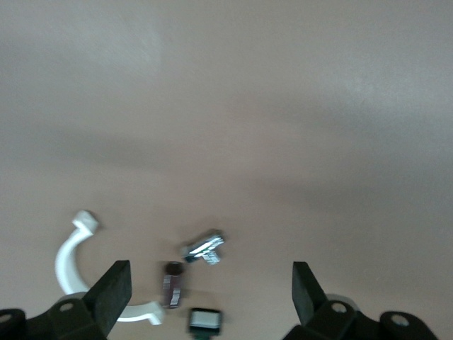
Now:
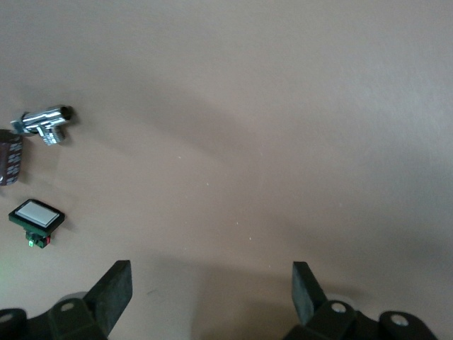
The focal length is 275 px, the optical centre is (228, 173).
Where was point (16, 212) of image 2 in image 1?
[192, 324]
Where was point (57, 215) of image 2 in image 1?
[217, 314]
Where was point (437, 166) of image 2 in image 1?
out of view
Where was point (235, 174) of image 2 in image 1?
[356, 236]
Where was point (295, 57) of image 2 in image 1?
[383, 146]
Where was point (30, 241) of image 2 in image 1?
out of view
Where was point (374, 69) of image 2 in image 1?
[441, 137]
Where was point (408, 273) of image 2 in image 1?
out of view
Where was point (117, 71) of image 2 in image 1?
[253, 195]
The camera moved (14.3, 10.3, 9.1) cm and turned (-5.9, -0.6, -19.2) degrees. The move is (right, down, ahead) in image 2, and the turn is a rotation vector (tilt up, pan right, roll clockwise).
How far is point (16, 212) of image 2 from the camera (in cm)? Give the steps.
In image 1: (192, 324)
Lens distortion: small
Corrected for the turn = (192, 324) rotated by (5.9, 0.6, 19.2) degrees = (156, 271)
Parallax in x = 156 − 16 = 140 px
Pixels from centre = 156 − 228 = -72 px
Depth = (focal length × move right − pixels from centre × move ahead) / parallax = (275 × 14.3 − (-72) × 9.1) / 140 = (3932.5 − (-655.2)) / 140 = 4587.7 / 140 = 32.8 cm
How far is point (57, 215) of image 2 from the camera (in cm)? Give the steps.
In image 1: (217, 314)
Lens distortion: small
Corrected for the turn = (217, 314) rotated by (5.9, 0.6, 19.2) degrees = (181, 270)
Parallax in x = 181 − 57 = 124 px
Pixels from centre = 181 − 228 = -47 px
Depth = (focal length × move right − pixels from centre × move ahead) / parallax = (275 × 14.3 − (-47) × 9.1) / 124 = (3932.5 − (-427.7)) / 124 = 4360.2 / 124 = 35.2 cm
